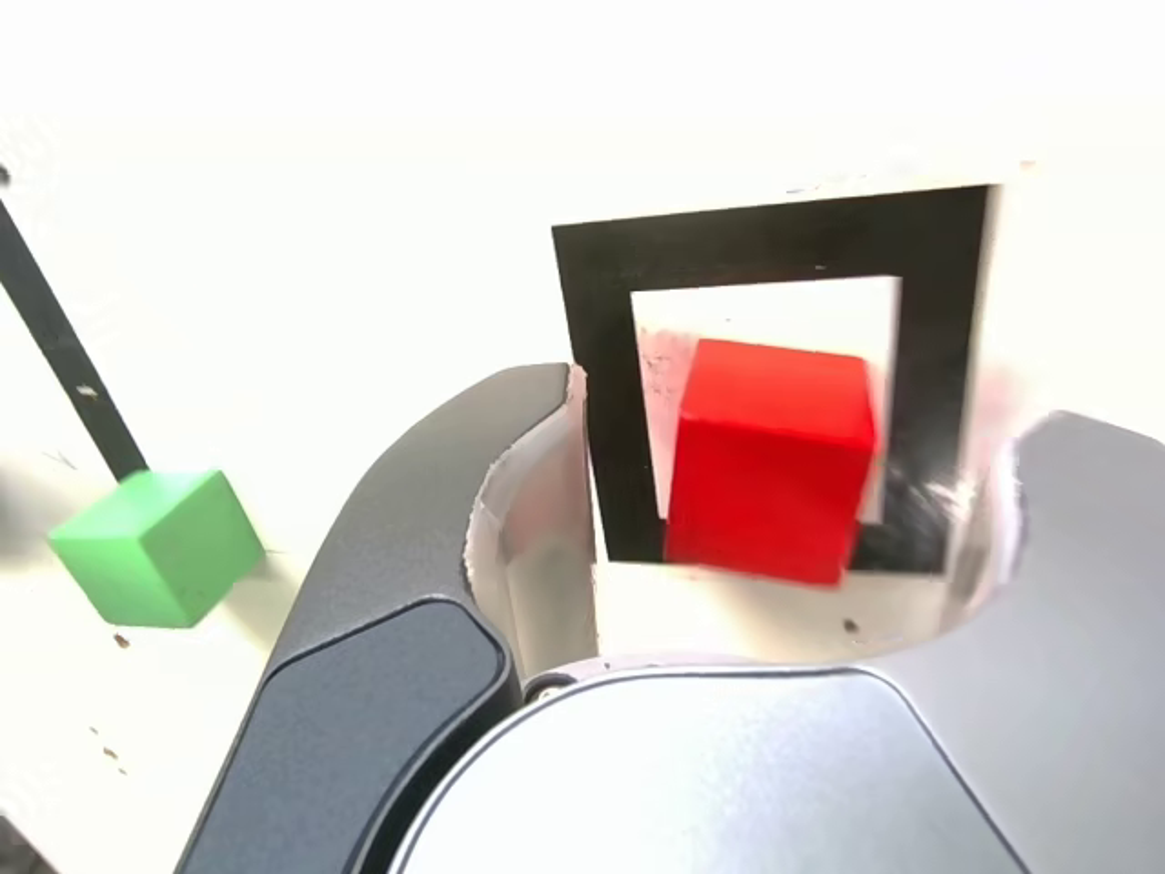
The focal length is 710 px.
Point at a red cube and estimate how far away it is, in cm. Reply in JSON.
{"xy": [769, 454], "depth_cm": 14.7}
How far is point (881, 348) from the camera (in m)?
0.17
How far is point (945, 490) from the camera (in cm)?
18.4
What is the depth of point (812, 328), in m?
0.17
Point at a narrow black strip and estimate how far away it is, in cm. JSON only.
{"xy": [64, 346], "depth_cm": 23.8}
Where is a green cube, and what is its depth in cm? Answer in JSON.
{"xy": [157, 543], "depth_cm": 22.4}
